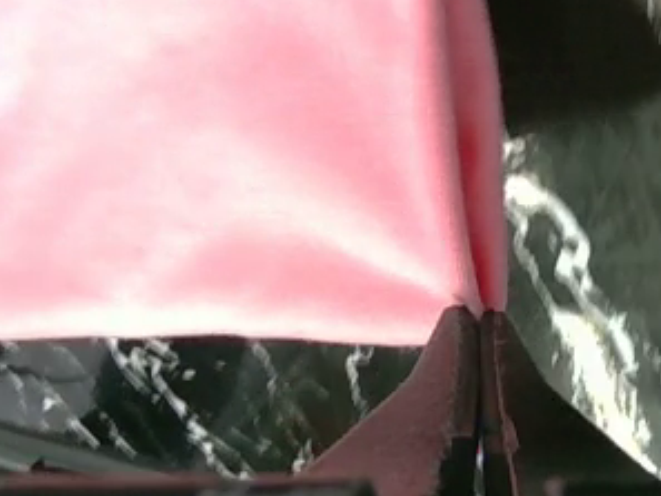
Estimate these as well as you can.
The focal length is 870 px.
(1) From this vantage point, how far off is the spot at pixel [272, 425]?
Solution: 34.5 cm from the camera.
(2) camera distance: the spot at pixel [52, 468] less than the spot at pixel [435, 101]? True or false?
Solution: False
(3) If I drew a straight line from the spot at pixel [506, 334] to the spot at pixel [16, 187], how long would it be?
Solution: Close to 18.2 cm.
